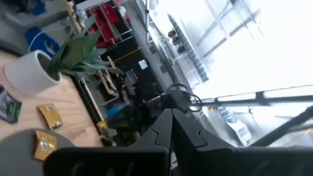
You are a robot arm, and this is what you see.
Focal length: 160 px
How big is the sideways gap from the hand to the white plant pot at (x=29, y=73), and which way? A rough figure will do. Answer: 31 cm left
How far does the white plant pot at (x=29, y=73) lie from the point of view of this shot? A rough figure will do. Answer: 36 cm
